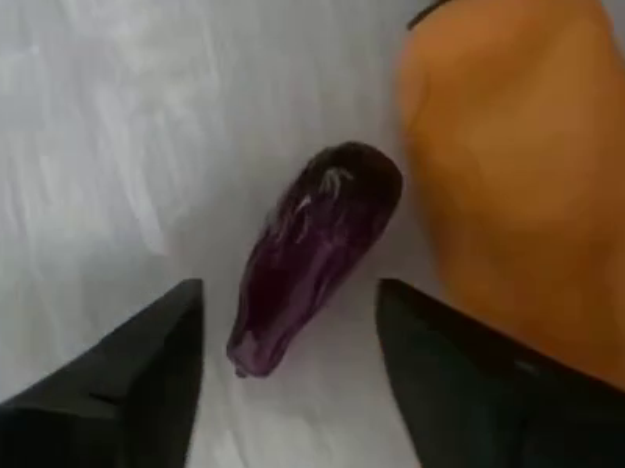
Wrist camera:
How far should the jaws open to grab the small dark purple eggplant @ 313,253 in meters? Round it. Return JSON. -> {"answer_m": 0.02}
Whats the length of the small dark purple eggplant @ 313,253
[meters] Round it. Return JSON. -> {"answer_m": 0.05}
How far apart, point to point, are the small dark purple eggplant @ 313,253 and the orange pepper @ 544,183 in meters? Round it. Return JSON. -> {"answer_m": 0.04}
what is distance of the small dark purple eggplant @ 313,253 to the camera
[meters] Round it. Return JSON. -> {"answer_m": 0.10}
